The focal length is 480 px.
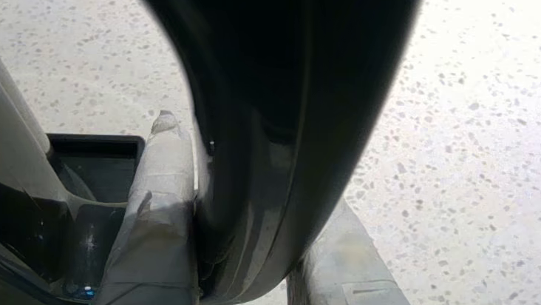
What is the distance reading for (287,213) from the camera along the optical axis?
0.07 m

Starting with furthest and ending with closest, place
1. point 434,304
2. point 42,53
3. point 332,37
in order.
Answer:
point 42,53
point 434,304
point 332,37

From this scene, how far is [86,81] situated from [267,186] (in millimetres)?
228

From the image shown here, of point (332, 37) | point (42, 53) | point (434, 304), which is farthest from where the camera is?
point (42, 53)

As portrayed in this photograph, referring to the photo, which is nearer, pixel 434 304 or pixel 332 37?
pixel 332 37

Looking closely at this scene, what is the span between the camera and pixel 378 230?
0.25 metres

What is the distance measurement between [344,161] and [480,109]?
241 millimetres

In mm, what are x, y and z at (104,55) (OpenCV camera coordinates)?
(-98, -57, 272)

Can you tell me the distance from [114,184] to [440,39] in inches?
8.04

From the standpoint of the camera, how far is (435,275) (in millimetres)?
241

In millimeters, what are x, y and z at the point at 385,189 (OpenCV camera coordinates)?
(58, 20, 258)

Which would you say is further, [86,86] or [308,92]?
[86,86]

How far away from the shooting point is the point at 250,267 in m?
0.09

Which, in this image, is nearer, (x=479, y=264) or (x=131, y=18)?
(x=479, y=264)

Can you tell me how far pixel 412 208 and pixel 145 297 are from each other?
0.20 meters

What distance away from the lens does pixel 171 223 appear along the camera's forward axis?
9.1 cm

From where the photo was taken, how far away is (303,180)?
65 mm

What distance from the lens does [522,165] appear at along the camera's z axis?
0.27 m

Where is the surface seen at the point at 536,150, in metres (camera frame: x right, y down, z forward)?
(0.137, 0.000, 0.272)

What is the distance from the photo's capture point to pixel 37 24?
0.28m

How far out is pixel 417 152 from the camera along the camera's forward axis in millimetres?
268

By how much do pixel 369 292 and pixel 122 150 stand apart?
0.607ft

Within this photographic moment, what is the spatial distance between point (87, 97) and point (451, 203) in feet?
0.66
